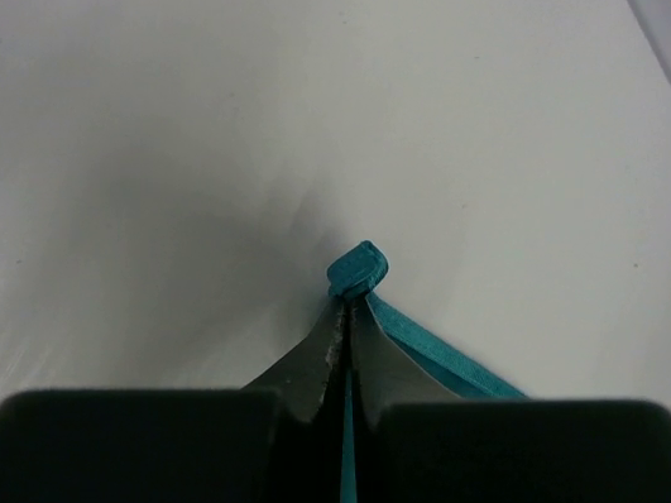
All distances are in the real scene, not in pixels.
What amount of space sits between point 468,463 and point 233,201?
12.5cm

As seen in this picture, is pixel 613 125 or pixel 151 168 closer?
pixel 151 168

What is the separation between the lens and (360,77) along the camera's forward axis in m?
0.17

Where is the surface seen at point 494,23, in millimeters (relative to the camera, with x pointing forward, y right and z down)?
(204, 67, -96)

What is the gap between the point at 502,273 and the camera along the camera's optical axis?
222 mm

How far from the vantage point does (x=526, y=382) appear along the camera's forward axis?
240 millimetres

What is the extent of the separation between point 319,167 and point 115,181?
62mm

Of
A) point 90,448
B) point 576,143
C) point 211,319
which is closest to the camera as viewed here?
point 90,448

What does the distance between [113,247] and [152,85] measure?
4.4 cm

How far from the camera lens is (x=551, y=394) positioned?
9.99 inches

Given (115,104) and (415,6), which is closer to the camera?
(115,104)

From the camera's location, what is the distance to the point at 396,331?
0.585ft

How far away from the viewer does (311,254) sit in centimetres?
16.4

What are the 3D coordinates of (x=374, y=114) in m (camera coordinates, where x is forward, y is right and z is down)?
(0.173, 0.014, -0.048)

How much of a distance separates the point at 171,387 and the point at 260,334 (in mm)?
30

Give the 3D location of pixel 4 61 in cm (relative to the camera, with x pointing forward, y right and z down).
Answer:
(11.3, -7.5, -4.3)

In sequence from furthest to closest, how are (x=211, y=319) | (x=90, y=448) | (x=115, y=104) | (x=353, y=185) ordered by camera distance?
(x=353, y=185) > (x=211, y=319) > (x=115, y=104) > (x=90, y=448)

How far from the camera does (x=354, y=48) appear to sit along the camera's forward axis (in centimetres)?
16.6

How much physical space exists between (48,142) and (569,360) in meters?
0.25

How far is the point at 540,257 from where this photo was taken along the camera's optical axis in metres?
0.24

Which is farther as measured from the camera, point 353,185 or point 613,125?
point 613,125

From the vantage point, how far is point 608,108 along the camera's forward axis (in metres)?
0.26

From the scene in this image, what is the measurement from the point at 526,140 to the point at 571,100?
43 mm
